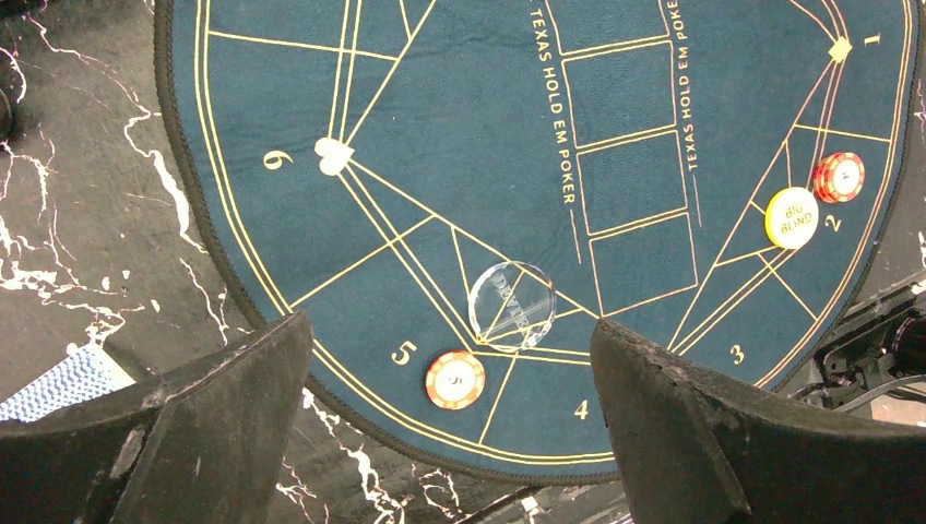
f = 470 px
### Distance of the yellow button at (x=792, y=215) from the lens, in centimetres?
Somewhere near 38.2cm.

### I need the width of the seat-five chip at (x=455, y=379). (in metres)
It's about 0.043m across.

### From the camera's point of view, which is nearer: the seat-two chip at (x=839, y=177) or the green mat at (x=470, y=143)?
The green mat is nearer.

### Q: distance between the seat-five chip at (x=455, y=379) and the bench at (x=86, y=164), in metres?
0.253m or so.

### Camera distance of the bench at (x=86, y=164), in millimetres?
Its depth is about 262mm.

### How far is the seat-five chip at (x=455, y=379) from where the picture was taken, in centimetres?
31.9cm.

